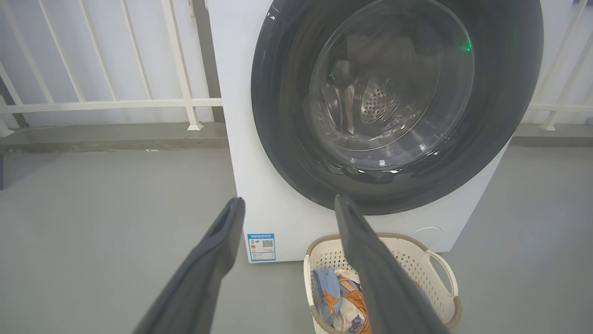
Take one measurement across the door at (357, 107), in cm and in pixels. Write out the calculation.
True size ≈ 47.4 cm
Opposite edges: (252, 107), (526, 107)
Size in pixels = 526 − 252 = 274 px
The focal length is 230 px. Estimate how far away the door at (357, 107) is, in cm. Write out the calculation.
Distance = focal length × true size / size in pixels = 230 × 47.4 / 274 = 39.8 cm
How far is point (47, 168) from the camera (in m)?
1.07
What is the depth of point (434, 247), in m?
0.63
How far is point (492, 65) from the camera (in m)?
0.36
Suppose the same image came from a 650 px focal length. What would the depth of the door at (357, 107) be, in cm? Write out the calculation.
Distance = focal length × true size / size in pixels = 650 × 47.4 / 274 = 112.4 cm
